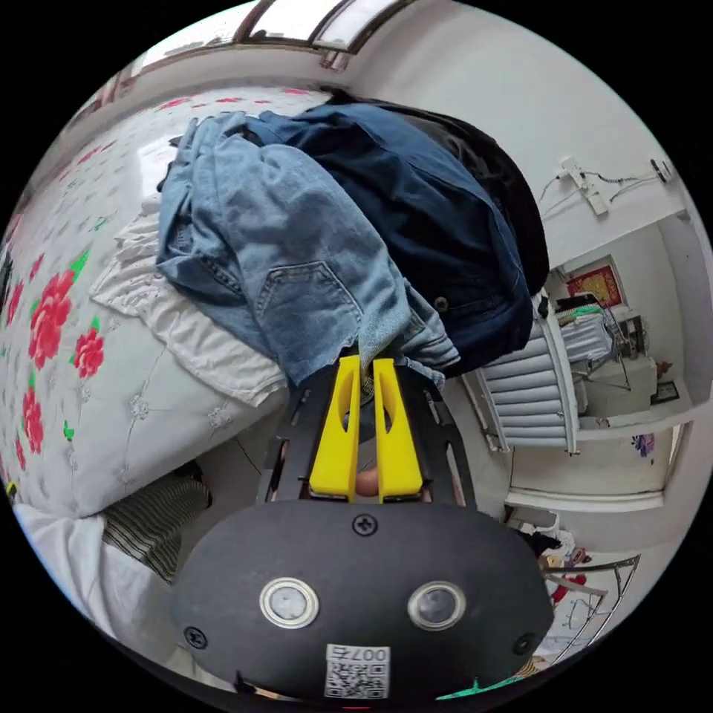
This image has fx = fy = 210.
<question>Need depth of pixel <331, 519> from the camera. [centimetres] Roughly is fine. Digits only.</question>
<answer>5</answer>
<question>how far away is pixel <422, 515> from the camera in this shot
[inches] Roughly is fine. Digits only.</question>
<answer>2</answer>
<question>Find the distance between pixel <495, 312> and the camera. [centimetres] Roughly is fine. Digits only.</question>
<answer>18</answer>
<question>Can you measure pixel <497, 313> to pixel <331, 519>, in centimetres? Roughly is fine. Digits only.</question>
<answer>21</answer>
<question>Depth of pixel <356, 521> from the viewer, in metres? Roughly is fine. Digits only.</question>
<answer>0.05</answer>
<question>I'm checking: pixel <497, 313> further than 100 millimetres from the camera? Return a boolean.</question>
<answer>true</answer>
